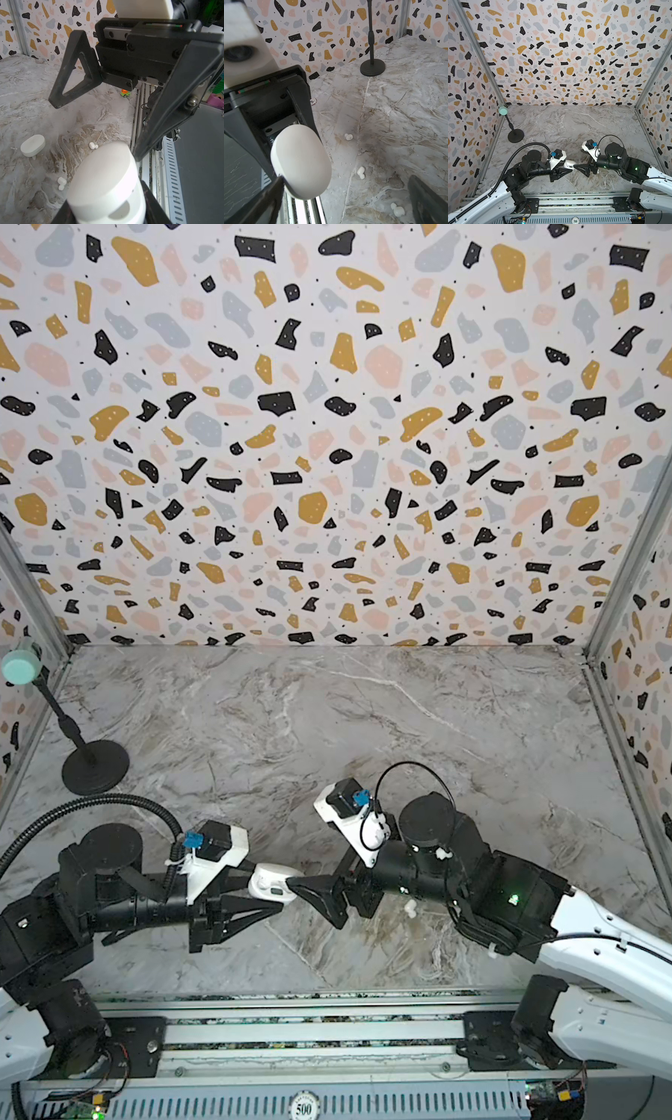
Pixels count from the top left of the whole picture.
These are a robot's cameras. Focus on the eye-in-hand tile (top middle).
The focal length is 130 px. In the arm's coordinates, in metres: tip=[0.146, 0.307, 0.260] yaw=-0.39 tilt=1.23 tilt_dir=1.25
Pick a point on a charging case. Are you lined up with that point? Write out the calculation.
Charging case: pixel (301, 161)
Spot straight below the gripper: (368, 217)
Gap right in the picture ~ -0.036 m
Gap up in the picture ~ 0.017 m
Picture right, in the arm's axes = (cos(yaw), sin(yaw)) = (cos(-0.39), sin(-0.39)) = (0.925, -0.380)
Picture up, in the arm's axes = (-sin(yaw), cos(yaw)) = (0.380, 0.925)
Move = gap right * picture right + gap up * picture up = -0.036 * (0.925, -0.380) + 0.017 * (0.380, 0.925) = (-0.027, 0.029) m
Target = tip + move = (0.146, 0.307) + (-0.027, 0.029) = (0.119, 0.336) m
Length of the move = sqrt((-0.027)**2 + 0.029**2) = 0.040 m
Lined up (within 0.02 m)? 0.040 >= 0.02, so no
